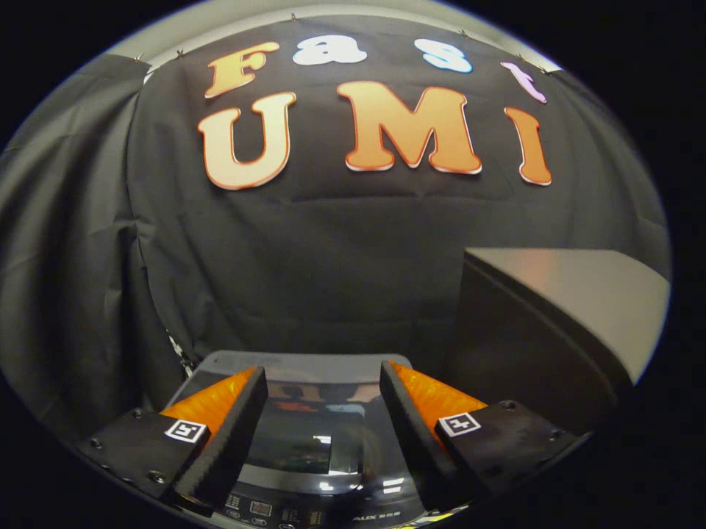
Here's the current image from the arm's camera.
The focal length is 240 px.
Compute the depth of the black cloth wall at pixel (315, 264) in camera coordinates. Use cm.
Approximately 61.2 cm.
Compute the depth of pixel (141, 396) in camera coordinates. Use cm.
Approximately 48.5 cm.
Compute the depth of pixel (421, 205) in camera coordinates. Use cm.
Approximately 55.2 cm.
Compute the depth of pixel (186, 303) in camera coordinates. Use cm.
Approximately 65.6 cm.
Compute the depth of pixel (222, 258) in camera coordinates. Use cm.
Approximately 62.8 cm.
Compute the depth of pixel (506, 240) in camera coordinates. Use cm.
Approximately 56.2 cm.
